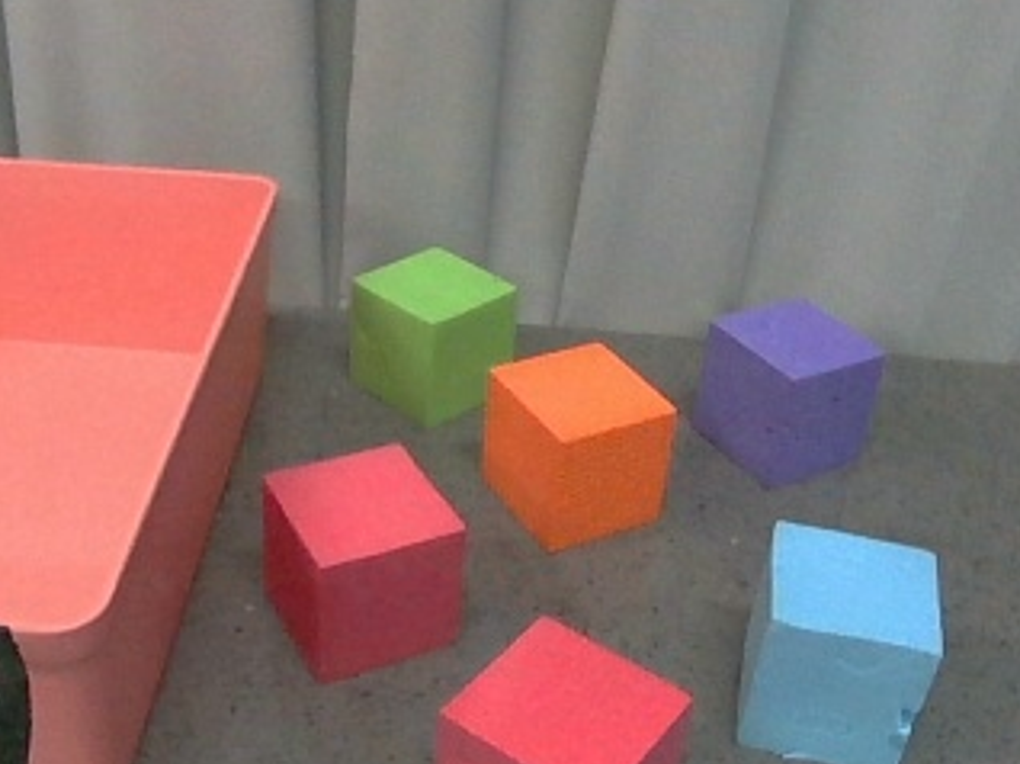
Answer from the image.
between the block seen at (559, 746) and the purple cube which is further from camera the purple cube
Width of the purple cube please. [inches] approximately 3.2 inches
